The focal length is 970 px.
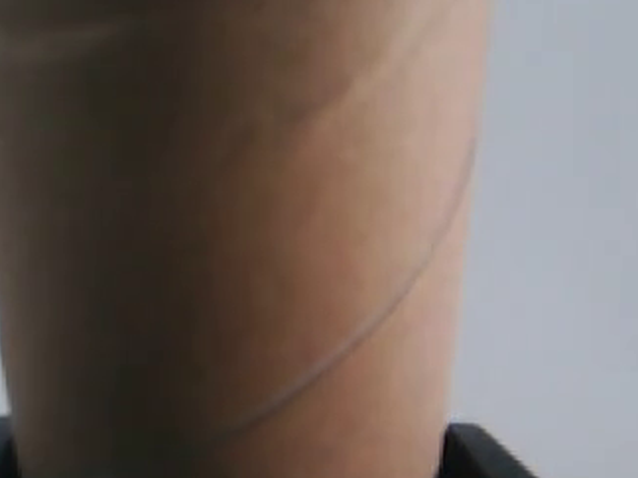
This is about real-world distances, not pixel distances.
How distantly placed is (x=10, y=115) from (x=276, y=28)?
22 mm

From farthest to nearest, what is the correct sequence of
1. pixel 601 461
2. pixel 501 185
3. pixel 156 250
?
1. pixel 601 461
2. pixel 501 185
3. pixel 156 250

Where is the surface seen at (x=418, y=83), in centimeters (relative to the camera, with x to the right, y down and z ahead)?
(0.8, -1.3, 8.1)

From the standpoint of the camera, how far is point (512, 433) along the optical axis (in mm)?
667

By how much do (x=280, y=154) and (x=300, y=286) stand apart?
0.041ft

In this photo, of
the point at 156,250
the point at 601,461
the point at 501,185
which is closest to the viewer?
the point at 156,250

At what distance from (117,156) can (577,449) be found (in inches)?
25.17

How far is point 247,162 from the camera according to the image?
0.077 m

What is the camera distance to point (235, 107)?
0.074m

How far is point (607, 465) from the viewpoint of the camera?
67.0 cm

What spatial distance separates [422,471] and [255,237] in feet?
0.129

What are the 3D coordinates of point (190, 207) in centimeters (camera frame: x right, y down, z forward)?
(-1.0, -0.3, 7.7)

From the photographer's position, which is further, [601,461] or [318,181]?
[601,461]

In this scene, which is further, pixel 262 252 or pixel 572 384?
pixel 572 384

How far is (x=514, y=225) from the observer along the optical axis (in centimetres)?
61.7

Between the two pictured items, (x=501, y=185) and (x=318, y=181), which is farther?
(x=501, y=185)

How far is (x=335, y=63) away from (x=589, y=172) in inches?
21.67

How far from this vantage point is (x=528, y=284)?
2.066 feet

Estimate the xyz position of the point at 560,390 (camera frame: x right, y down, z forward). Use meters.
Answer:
(0.157, 0.099, 0.654)

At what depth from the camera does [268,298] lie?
82 mm

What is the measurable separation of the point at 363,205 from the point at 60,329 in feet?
0.095

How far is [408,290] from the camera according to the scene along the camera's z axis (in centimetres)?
9.0

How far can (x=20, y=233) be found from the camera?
8.2 centimetres
